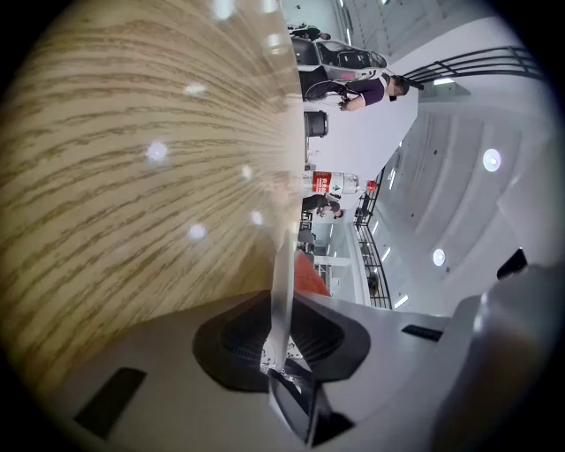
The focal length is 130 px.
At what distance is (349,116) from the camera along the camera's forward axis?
2.315m

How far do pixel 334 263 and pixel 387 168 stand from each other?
4.456 meters

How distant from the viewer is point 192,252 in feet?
0.163

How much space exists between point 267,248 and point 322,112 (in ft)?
10.865

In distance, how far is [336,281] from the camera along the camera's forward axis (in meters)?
4.087

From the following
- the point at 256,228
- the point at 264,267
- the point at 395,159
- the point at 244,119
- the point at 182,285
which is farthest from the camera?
the point at 395,159

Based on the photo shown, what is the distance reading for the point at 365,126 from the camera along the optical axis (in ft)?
7.830

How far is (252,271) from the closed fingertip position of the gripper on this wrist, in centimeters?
3.5

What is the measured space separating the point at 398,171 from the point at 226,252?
6.948 metres

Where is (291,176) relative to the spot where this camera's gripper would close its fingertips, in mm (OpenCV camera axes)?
(12, -143, 124)

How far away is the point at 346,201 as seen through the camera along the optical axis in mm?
3997

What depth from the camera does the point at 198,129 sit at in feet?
0.141

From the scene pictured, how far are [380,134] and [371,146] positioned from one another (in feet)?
1.308

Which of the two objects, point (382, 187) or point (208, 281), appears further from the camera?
point (382, 187)

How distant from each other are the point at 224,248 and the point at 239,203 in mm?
30

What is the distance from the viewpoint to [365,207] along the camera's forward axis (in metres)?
5.180

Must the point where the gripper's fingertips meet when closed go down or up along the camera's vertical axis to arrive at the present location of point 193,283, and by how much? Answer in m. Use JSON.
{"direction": "up", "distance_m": 0.027}

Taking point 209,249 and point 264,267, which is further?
point 264,267

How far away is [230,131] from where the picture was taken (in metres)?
0.063

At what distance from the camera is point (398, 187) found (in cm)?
437.5

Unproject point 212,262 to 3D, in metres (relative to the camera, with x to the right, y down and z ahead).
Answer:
(-0.035, 0.019, 0.062)

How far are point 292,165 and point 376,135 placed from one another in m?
3.800

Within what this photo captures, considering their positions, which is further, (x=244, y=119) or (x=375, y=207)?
(x=375, y=207)

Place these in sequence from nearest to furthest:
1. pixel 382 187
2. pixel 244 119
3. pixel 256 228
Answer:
pixel 244 119 < pixel 256 228 < pixel 382 187

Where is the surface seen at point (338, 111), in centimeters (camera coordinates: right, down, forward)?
(129.3, -254.2, 230.2)

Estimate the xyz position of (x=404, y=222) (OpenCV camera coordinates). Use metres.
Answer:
(4.792, -0.122, 4.051)

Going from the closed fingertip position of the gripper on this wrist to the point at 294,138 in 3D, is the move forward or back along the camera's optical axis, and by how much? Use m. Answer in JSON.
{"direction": "forward", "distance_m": 0.127}
